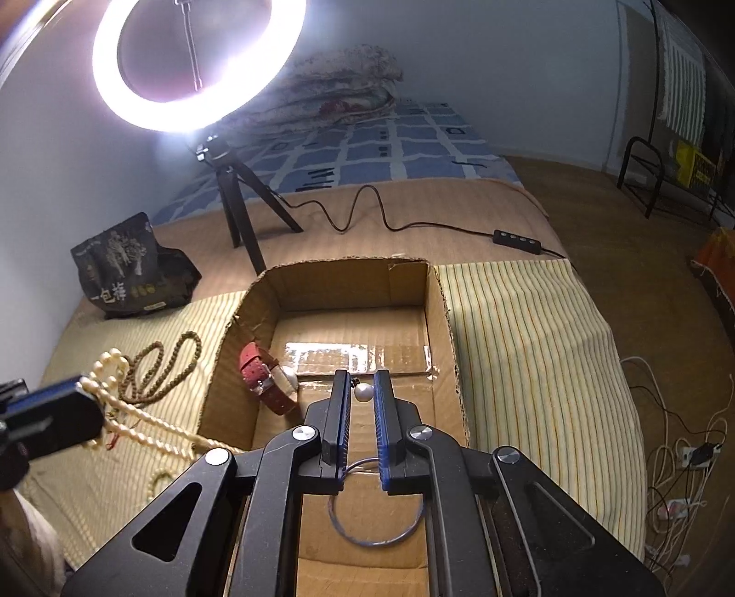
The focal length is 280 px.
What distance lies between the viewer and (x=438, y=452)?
6.9cm

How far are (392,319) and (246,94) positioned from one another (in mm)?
289

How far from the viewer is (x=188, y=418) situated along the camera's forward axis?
0.237m

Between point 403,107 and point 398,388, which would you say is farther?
point 403,107

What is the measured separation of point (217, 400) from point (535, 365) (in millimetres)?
276

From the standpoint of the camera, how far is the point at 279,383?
21.6 cm

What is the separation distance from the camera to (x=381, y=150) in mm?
662

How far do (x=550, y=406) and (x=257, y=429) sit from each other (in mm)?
260

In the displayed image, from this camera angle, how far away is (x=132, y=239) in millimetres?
281

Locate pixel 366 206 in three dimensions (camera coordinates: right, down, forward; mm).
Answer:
(8, -162, 445)

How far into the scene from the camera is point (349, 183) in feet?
1.753

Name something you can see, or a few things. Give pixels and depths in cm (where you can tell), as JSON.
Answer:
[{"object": "cardboard box", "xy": [436, 295], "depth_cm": 22.8}, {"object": "pearl pendant", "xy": [363, 391]}, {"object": "black tripod", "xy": [239, 207], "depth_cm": 31.6}, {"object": "black printed bag", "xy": [129, 271], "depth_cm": 30.6}, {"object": "red-strapped watch", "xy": [267, 379], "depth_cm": 19.3}, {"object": "striped cloth", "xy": [528, 345], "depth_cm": 23.6}]

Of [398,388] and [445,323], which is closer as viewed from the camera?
[445,323]

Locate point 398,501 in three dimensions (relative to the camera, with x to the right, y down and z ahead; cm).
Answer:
(2.7, 14.4, 16.9)

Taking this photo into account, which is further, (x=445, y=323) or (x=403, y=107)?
(x=403, y=107)

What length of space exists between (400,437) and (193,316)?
1.146 feet

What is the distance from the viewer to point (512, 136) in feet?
4.082

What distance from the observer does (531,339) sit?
239 millimetres
